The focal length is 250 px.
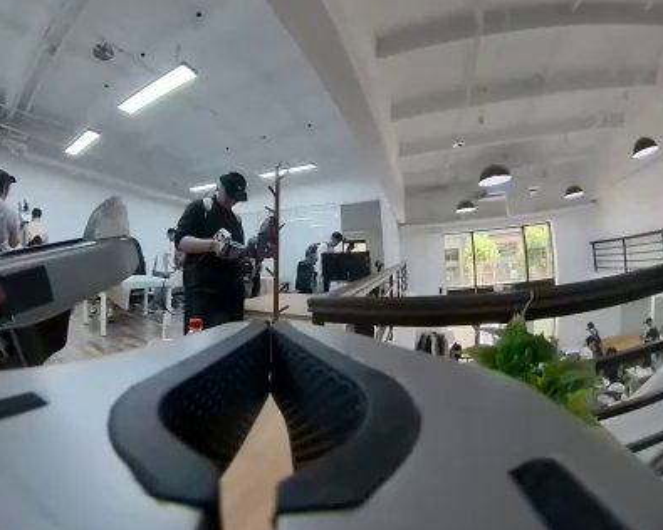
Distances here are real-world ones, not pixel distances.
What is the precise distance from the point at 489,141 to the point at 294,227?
4713 millimetres

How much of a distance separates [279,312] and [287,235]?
4280 millimetres

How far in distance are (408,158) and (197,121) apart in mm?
4667

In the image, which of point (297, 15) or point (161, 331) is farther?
point (161, 331)

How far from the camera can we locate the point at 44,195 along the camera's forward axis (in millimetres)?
3007

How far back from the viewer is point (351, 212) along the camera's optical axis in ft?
18.91

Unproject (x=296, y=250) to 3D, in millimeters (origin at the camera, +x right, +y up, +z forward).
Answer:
(-786, 310, 5778)

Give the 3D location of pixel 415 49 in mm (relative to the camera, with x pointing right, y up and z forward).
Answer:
(1209, 2542, 2458)

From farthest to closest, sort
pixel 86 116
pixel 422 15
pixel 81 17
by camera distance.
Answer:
pixel 86 116
pixel 422 15
pixel 81 17

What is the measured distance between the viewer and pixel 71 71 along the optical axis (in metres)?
1.64

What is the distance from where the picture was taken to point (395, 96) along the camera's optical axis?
3.66 metres

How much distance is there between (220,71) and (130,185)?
3.95m

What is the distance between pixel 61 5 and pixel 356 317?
3.46 meters

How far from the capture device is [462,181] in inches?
258.86

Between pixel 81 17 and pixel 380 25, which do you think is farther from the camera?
pixel 380 25

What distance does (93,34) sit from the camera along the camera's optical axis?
1.27 metres

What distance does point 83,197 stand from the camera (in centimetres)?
378.1

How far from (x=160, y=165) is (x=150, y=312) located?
3.71m

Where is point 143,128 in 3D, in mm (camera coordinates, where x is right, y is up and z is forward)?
(-3671, 2589, 3597)

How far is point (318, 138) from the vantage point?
195.42 inches

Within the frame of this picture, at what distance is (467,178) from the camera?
6.51m

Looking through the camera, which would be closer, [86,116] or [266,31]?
[266,31]

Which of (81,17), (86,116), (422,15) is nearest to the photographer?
(81,17)
